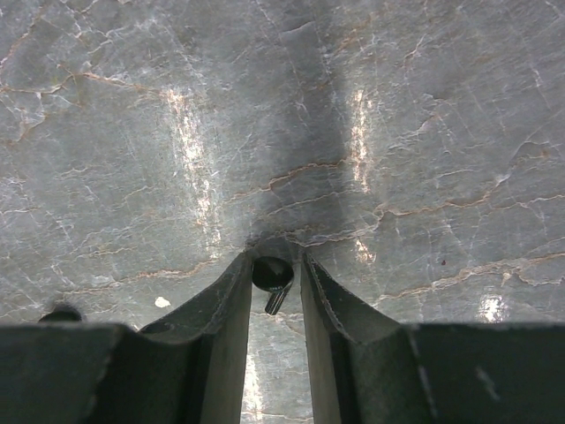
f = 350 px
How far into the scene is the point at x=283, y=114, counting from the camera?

12.8 cm

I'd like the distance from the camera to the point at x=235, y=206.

14.4 cm

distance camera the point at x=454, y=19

11.3 cm

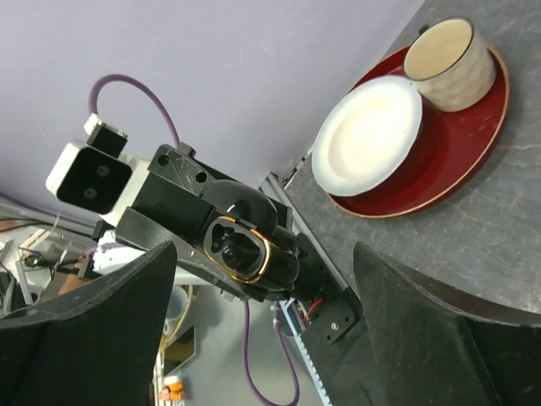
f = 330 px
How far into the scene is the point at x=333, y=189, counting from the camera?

53.2 cm

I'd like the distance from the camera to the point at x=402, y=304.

9.5 cm

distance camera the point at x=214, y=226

17.0 cm

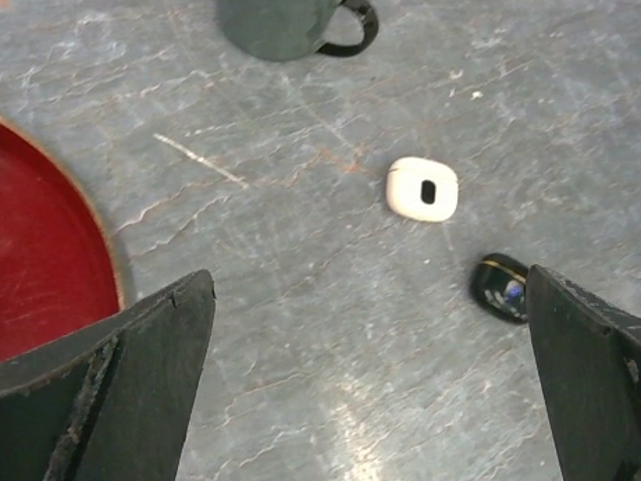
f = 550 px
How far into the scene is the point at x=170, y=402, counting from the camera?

12.4 cm

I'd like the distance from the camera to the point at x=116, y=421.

9.9 cm

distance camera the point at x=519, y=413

37.9 cm

